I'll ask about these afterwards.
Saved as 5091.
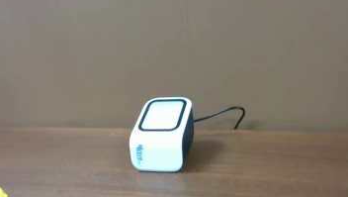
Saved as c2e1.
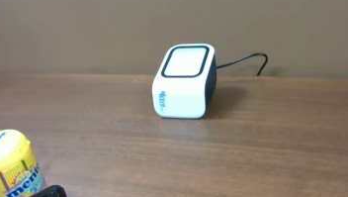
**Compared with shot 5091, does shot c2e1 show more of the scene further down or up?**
Down

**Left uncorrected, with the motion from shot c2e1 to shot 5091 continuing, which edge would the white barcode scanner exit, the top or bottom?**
Bottom

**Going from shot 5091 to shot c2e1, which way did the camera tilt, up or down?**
Down

